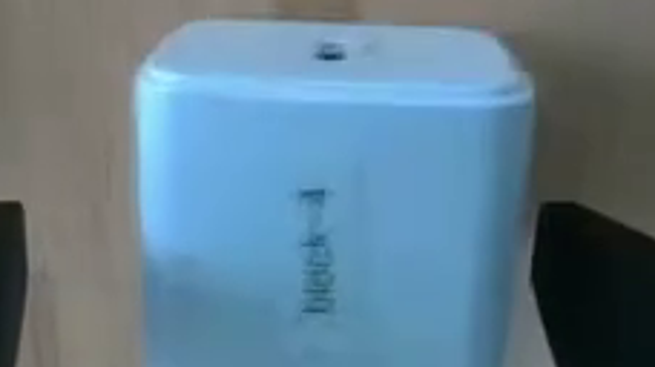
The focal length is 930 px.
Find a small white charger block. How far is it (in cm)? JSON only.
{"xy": [334, 136], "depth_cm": 8.8}
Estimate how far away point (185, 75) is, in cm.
9.0
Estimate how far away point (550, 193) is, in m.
0.117
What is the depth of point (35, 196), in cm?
12.8
